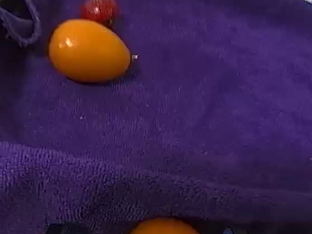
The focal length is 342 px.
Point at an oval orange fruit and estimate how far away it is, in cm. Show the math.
Location: (89, 51)
Endpoints: (75, 81), (103, 25)
Span in the image = sqrt((103 - 75)^2 + (81 - 25)^2) = 63 px
Actual span: about 3.1 cm
Depth = focal length * actual span / span in the image = 342 * 3.1 / 63 = 16.8 cm
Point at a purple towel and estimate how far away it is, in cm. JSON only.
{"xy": [207, 121], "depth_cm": 17.9}
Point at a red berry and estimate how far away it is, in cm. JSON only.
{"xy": [99, 8], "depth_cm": 19.1}
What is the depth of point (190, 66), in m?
0.203
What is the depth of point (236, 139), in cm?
17.6
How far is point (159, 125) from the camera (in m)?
0.169
